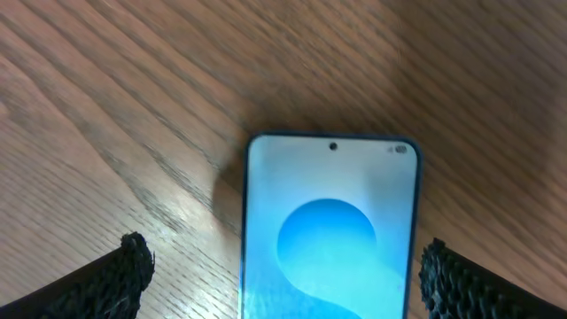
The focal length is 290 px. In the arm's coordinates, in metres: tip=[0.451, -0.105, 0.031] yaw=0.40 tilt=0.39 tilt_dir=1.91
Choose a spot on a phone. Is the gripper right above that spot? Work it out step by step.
Phone: pixel (331, 184)
Where the gripper would land: (281, 230)
Offset right in the picture ≈ 0.022 m
Offset up in the picture ≈ 0.021 m
Picture right, in the arm's axes = (cos(yaw), sin(yaw)) = (cos(0.40), sin(0.40)) = (0.921, 0.389)
Picture up, in the arm's axes = (-sin(yaw), cos(yaw)) = (-0.389, 0.921)
Move = offset right × picture right + offset up × picture up = 0.022 × (0.921, 0.389) + 0.021 × (-0.389, 0.921) = (0.012, 0.028) m
New position = tip + move = (0.451, -0.105) + (0.012, 0.028) = (0.463, -0.077) m
Length of the move = √(0.012² + 0.028²) = 0.030 m
Lined up (within 0.02 m)? 0.030 ≥ 0.02, so no
